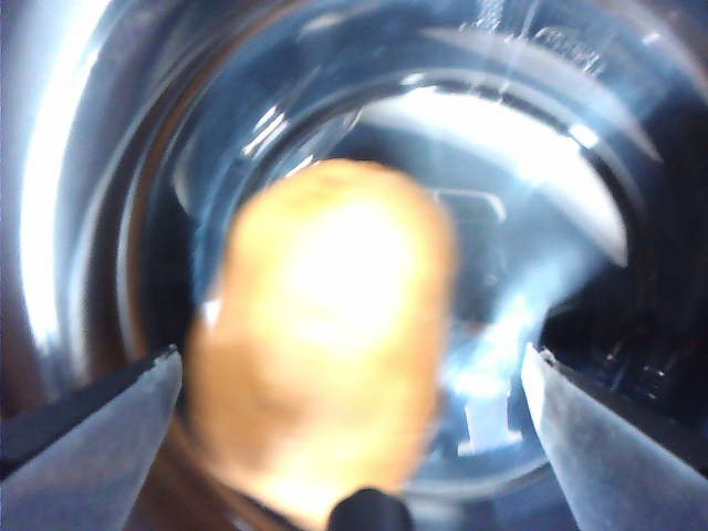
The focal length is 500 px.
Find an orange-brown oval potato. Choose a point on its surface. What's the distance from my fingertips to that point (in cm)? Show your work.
Where the fingertips would meet: pixel (362, 360), depth ≈ 13.4 cm
Orange-brown oval potato: pixel (313, 365), depth ≈ 10.6 cm
Forward = object depth - fingertip depth = 10.6 - 13.4 = -2.8 cm
Right of the fingertips ≈ -1.0 cm
Down from the fingertips ≈ -0.4 cm
Straight-line distance = sqrt(forward^2 + right^2 + down^2) = sqrt((-2.8)^2 + (-1.0)^2 + (-0.4)^2) = 3.0 cm
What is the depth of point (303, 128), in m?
0.166
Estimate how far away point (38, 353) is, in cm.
11.2
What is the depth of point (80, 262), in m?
0.119
